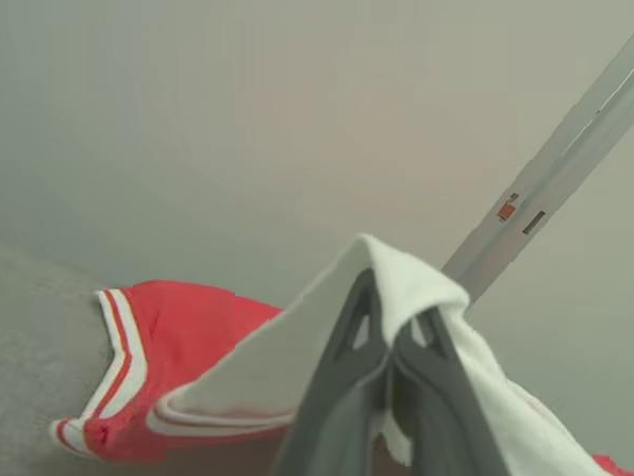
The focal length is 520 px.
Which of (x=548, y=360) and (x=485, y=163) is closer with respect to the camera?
(x=485, y=163)

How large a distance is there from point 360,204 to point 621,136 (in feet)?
1.019

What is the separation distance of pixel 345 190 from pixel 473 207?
15.3 centimetres

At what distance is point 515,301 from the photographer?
658 millimetres

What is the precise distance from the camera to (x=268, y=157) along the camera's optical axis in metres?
0.552

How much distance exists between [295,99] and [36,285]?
1.035ft

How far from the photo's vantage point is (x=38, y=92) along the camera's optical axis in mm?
513

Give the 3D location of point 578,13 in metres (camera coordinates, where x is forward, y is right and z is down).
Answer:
(0.505, 0.264, -0.229)

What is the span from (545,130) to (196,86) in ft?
1.218

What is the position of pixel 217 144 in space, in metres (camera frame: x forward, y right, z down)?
(0.543, -0.100, -0.095)

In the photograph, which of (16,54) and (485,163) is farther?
(485,163)

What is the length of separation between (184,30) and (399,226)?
11.72 inches

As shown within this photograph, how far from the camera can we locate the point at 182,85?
0.516 meters

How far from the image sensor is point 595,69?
0.531 m

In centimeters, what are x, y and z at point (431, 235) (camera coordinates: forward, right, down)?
(60.5, 13.5, -0.3)

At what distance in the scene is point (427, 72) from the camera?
1.716 ft

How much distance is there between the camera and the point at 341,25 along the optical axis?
49.9 centimetres

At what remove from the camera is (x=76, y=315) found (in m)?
0.286

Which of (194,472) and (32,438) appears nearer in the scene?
(32,438)

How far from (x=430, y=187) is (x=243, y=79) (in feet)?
0.752

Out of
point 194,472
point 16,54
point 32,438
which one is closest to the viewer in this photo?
point 32,438

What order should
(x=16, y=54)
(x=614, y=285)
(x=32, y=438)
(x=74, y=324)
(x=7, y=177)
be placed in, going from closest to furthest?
(x=32, y=438) < (x=74, y=324) < (x=16, y=54) < (x=7, y=177) < (x=614, y=285)

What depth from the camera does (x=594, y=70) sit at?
53.0 cm
